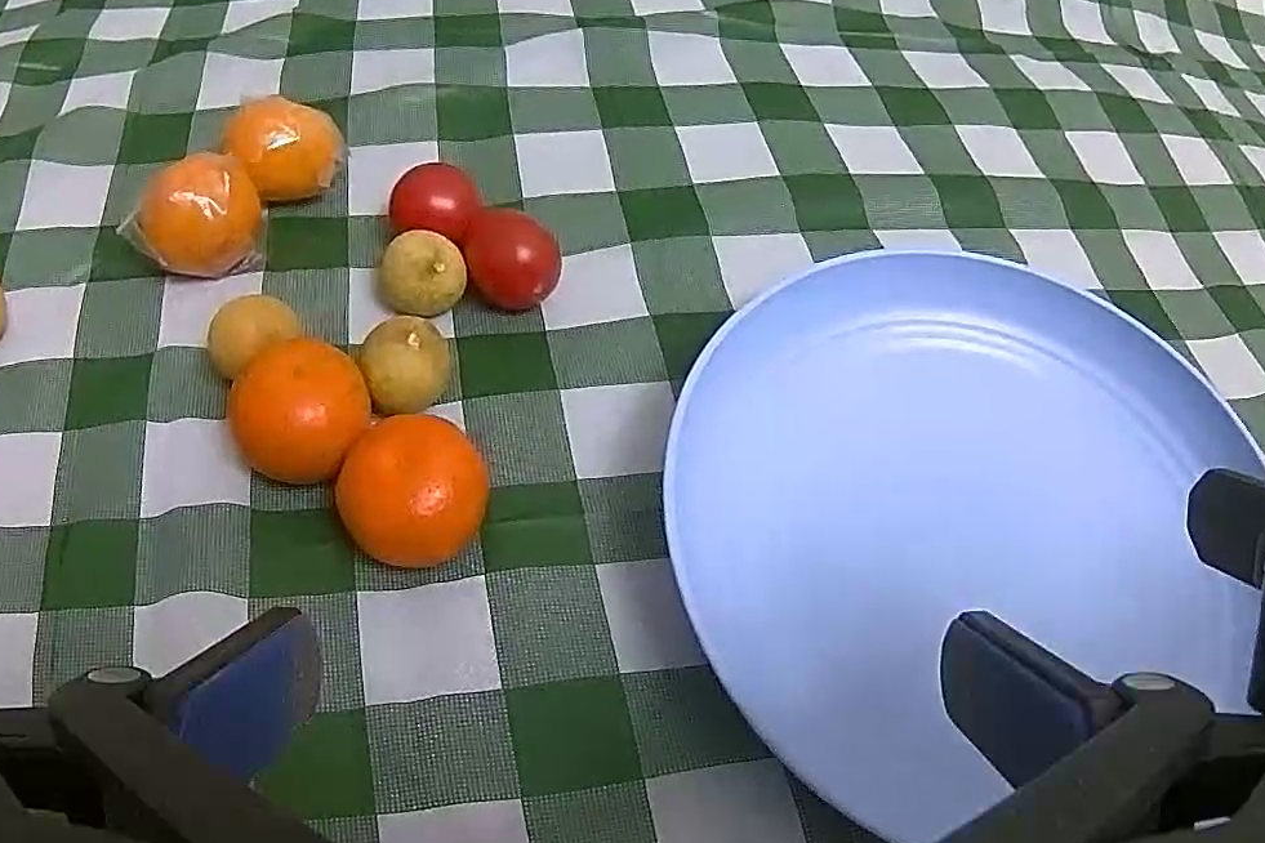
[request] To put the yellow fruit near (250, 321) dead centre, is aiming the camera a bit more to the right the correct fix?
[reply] No.
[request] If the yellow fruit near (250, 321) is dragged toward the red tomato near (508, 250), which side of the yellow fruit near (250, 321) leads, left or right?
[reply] Right.
